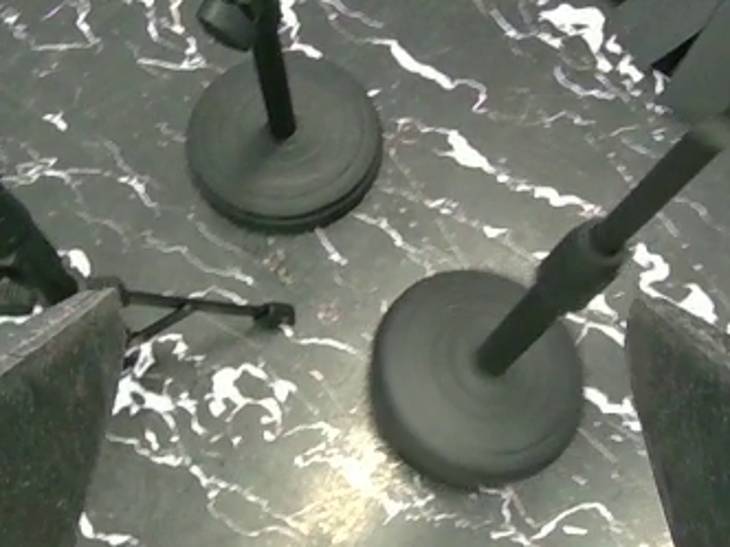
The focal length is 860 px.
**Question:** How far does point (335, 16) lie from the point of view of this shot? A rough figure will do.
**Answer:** 55cm.

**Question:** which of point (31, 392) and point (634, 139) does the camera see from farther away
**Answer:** Point (634, 139).

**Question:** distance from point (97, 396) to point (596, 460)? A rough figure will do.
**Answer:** 35cm.

